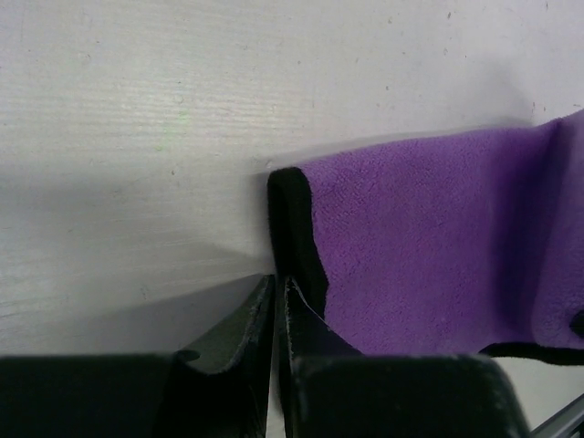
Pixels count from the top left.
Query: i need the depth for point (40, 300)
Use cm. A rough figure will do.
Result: Close to 11 cm.
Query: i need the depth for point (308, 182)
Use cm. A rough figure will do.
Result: Close to 15 cm.
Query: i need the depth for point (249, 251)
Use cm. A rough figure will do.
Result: Close to 15 cm.
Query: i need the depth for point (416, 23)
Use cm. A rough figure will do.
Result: Close to 18 cm.
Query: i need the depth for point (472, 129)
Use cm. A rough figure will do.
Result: Close to 21 cm.
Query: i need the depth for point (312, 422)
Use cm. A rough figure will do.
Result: Close to 3 cm.
